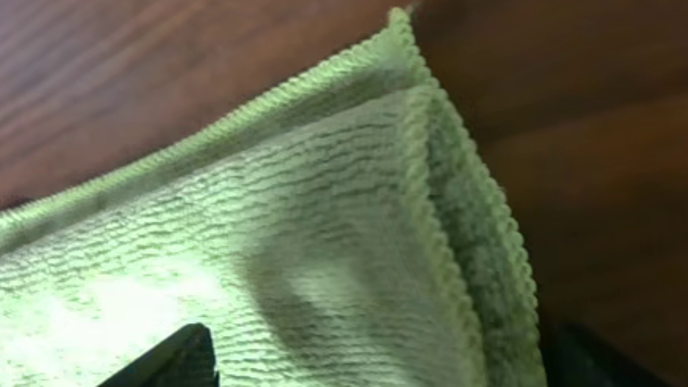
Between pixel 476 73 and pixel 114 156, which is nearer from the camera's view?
pixel 476 73

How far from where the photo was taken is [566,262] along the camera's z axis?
95 mm

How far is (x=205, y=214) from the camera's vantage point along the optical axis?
11.1 centimetres

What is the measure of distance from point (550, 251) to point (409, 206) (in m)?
0.03

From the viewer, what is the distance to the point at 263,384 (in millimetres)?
113

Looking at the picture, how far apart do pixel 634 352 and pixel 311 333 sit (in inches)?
2.38

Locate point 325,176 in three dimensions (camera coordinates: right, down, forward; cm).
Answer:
(-0.3, -0.3, 9.5)

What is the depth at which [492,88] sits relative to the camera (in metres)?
0.10

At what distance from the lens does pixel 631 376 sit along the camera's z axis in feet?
0.23

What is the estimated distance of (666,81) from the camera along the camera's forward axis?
0.09 m

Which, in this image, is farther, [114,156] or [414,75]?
[114,156]

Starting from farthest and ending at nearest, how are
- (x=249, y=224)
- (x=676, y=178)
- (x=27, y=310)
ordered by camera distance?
(x=27, y=310), (x=249, y=224), (x=676, y=178)

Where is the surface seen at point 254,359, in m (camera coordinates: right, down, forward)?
(-0.019, 0.036, 0.113)

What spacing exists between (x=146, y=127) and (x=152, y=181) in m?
0.02

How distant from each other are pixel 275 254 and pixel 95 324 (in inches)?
2.63

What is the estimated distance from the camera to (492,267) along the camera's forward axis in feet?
0.30

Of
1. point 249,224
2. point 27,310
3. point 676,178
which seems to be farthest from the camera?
point 27,310

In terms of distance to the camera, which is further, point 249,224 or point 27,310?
point 27,310

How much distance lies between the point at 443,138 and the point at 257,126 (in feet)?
0.17

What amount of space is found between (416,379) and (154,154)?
0.10m

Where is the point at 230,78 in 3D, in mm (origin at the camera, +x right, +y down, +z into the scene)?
(-29, -30, 133)

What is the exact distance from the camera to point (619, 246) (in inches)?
3.56

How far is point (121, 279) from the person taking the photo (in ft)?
0.43
